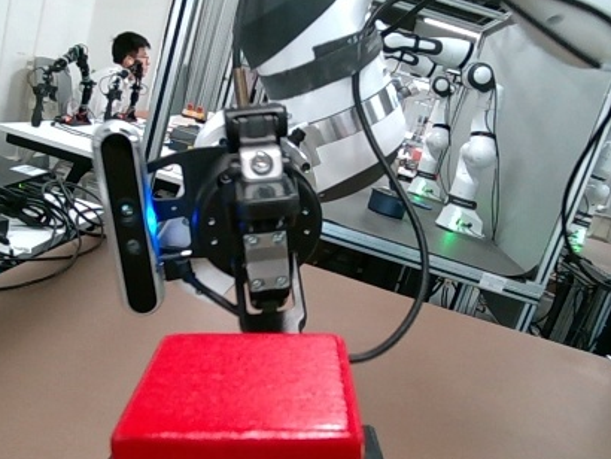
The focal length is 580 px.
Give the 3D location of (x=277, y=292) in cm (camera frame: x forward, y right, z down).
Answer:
(33.2, -1.6, 3.6)

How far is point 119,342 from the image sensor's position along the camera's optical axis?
2.356 feet

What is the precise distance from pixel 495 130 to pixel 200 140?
8.075ft

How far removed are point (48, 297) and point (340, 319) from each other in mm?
497

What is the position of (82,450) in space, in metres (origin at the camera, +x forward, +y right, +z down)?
(0.506, -0.200, 0.198)

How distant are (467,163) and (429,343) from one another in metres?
1.664

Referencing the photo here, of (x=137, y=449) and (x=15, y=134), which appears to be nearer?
(x=137, y=449)

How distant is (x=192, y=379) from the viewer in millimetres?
130

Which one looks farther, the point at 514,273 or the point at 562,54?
the point at 514,273

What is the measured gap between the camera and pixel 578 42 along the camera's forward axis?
423 mm

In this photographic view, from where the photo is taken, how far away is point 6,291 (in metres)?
0.756

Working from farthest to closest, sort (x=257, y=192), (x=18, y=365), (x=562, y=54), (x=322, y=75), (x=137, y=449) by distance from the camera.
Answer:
1. (x=18, y=365)
2. (x=562, y=54)
3. (x=322, y=75)
4. (x=257, y=192)
5. (x=137, y=449)

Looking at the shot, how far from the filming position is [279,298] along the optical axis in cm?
33.7

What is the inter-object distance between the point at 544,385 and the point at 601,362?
0.334 metres

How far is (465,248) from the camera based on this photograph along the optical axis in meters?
2.270

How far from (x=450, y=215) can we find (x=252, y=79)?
86.83 inches

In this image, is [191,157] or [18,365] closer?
[191,157]

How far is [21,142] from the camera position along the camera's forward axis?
2.010 metres

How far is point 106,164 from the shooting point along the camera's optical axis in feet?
0.996

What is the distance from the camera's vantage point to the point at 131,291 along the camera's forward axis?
0.333 metres

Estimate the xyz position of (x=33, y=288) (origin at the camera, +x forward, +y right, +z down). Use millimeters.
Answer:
(790, -380, 82)

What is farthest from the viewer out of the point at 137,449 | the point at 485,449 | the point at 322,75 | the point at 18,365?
the point at 485,449

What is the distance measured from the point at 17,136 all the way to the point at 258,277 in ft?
6.526
